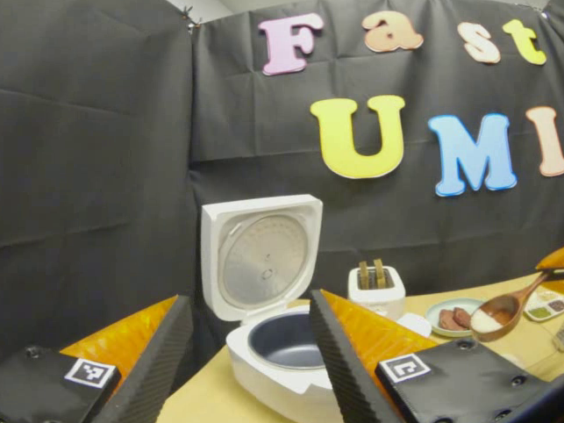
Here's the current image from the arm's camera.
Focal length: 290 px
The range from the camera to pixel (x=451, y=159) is 844 millimetres.
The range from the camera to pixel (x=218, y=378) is 505 millimetres.
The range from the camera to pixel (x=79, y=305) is 619 millimetres.
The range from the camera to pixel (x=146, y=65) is 855 millimetres.
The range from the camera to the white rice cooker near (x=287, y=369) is 388 millimetres.
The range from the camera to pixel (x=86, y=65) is 592 millimetres.
